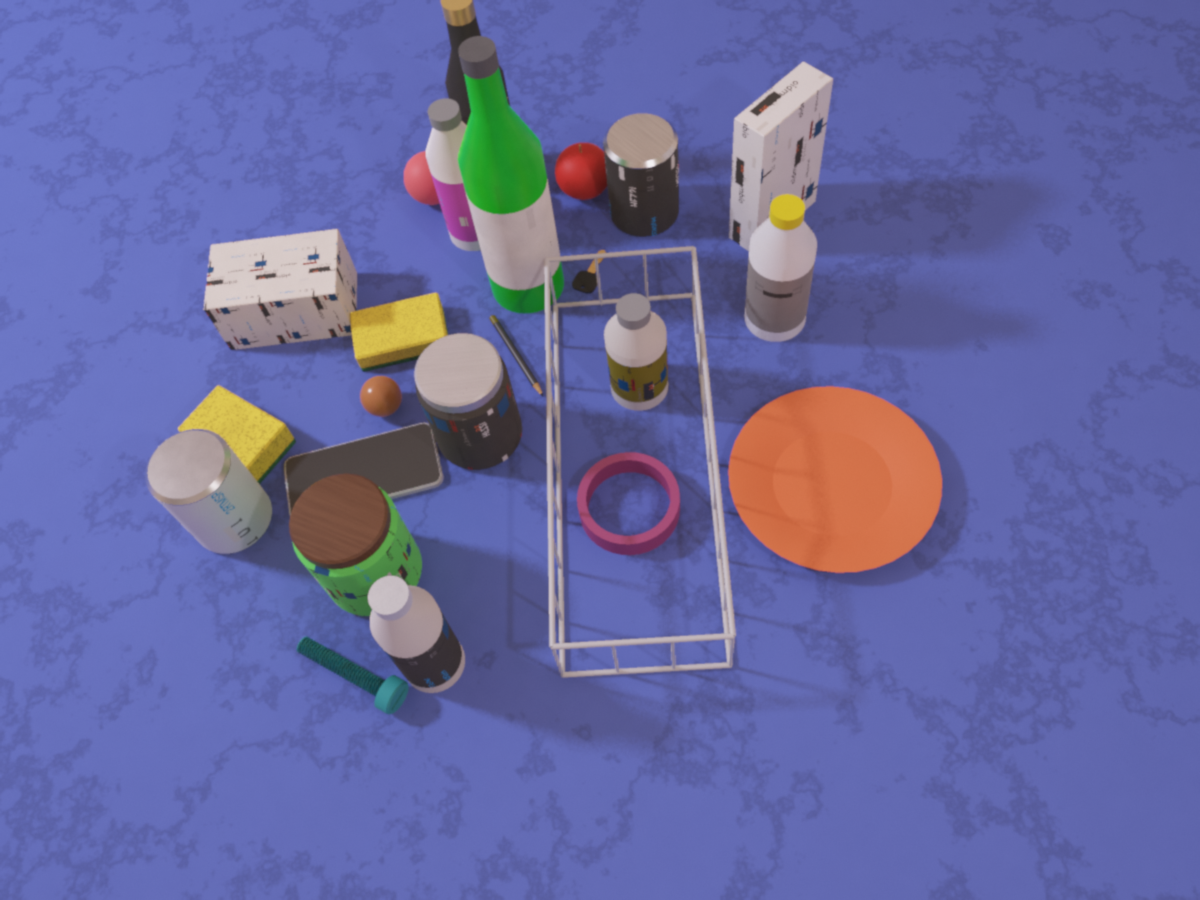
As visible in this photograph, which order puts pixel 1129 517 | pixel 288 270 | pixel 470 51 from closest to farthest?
pixel 470 51
pixel 1129 517
pixel 288 270

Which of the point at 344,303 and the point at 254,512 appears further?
the point at 344,303

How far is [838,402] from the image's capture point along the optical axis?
989 millimetres

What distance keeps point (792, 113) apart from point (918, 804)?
1.988 feet

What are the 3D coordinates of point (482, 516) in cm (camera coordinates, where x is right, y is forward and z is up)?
(-10.8, 97.5, -6.1)

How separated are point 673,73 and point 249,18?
0.554 m

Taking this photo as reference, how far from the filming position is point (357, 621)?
0.934 meters

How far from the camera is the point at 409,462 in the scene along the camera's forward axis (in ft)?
3.281

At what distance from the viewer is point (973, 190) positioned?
3.672 ft

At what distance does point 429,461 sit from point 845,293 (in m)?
0.448

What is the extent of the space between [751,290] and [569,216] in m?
0.249

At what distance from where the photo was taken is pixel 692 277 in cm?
105.0

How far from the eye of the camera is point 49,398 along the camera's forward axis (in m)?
1.079

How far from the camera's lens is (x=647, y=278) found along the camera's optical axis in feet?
3.444

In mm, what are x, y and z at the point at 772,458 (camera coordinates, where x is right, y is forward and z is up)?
(159, 975, -8)

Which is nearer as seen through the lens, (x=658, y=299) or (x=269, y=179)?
(x=658, y=299)

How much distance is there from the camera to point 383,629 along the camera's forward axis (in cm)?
79.1

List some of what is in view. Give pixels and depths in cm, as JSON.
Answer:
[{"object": "bolt", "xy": [359, 676], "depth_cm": 88.8}]
